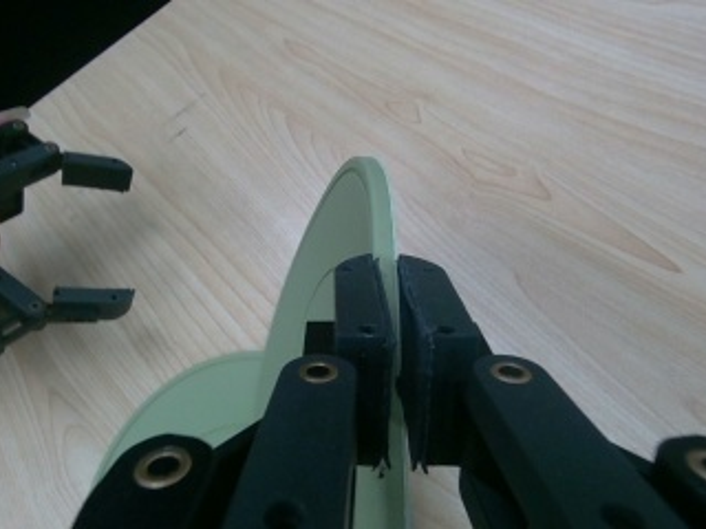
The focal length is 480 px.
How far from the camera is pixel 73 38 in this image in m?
0.918

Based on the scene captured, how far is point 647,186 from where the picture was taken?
0.257m

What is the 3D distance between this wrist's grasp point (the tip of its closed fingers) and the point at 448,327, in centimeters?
3.4

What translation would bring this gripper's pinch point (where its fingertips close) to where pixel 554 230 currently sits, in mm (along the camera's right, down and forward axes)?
(101, -25, 145)

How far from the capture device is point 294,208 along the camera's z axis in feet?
1.008

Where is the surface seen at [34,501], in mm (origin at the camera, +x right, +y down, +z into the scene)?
(-172, 128, 254)

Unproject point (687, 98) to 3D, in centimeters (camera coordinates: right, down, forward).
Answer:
(19.2, -9.6, 27.7)

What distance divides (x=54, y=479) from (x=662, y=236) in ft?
1.133

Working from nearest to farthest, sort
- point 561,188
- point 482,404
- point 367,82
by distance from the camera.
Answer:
1. point 482,404
2. point 561,188
3. point 367,82

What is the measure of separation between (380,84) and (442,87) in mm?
44

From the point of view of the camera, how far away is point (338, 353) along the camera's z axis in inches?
3.08

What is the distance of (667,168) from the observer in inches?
10.21

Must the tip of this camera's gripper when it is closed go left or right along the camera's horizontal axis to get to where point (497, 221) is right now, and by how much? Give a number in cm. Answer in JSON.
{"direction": "right", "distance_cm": 7.4}

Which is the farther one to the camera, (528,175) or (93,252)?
(93,252)

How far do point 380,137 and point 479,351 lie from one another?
258mm

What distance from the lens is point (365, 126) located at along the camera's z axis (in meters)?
0.325

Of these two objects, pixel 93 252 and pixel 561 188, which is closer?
pixel 561 188

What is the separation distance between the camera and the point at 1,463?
0.269 meters

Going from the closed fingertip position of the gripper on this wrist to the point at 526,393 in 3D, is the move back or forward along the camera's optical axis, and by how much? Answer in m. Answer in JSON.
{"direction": "back", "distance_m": 0.046}

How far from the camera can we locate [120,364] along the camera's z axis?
282 mm

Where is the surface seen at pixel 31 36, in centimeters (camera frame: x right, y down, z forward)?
(-58.3, -41.5, 85.2)

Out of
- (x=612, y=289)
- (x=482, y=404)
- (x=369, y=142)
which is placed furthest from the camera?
(x=369, y=142)

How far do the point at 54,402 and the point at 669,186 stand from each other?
367 mm

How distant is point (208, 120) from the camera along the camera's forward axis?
14.45 inches

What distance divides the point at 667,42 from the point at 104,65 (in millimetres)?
452

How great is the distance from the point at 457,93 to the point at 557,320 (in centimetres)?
16.7

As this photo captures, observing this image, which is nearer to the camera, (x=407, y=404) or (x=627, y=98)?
(x=407, y=404)
